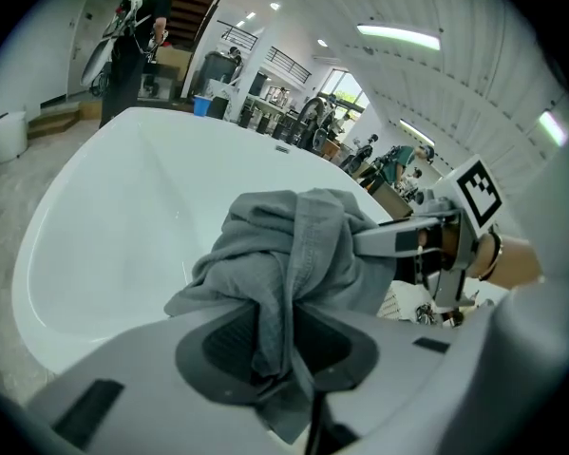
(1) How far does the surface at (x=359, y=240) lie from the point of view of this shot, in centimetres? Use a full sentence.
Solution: Seen from the camera, the surface at (x=359, y=240) lies at a depth of 14 centimetres.
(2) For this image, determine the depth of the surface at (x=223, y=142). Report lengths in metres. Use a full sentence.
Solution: Along the camera's viewing axis, the surface at (x=223, y=142) is 0.54 metres out.
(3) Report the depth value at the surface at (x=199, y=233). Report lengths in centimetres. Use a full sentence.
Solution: From where the picture was taken, the surface at (x=199, y=233) is about 63 centimetres away.
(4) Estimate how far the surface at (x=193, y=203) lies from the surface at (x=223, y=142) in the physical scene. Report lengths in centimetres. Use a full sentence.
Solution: Measured in 3D, the distance from the surface at (x=223, y=142) to the surface at (x=193, y=203) is 32 centimetres.
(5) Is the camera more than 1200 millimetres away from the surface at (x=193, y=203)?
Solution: no
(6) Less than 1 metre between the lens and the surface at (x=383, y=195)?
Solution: no
